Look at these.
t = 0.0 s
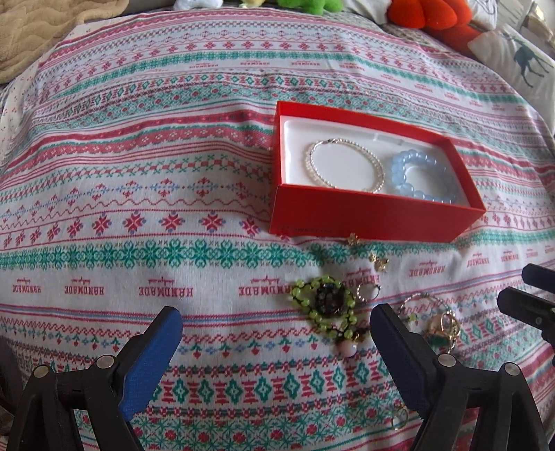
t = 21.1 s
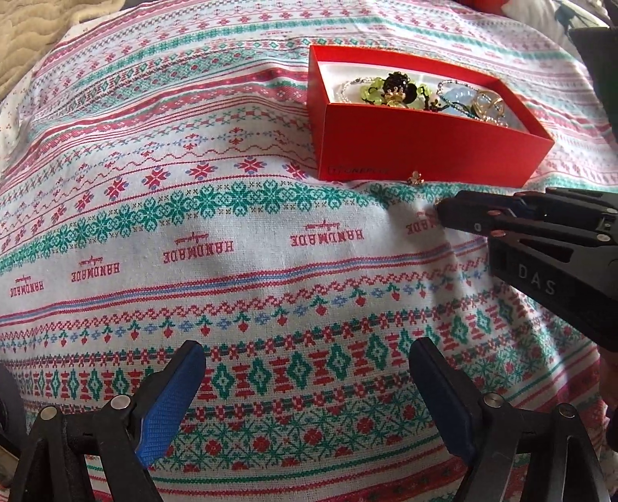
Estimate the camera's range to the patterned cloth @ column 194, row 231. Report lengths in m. 0.141 m
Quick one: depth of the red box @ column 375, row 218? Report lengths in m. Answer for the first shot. 0.173 m
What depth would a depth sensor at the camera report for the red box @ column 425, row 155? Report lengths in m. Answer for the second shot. 0.159 m
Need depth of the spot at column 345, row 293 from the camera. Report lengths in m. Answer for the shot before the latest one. 0.172 m
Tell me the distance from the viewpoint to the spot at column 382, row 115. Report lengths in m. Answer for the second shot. 0.135 m
